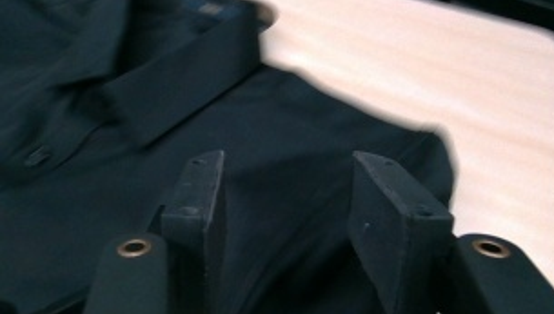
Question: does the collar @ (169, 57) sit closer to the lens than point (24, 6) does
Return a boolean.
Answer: True

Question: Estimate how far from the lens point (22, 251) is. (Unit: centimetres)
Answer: About 19.4 centimetres.

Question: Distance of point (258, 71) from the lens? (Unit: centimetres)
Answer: About 28.9 centimetres.

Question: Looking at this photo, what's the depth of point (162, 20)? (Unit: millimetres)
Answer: About 300 millimetres.

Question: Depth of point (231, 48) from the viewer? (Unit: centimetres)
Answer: About 27.2 centimetres.

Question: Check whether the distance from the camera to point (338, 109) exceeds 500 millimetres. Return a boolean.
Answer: False

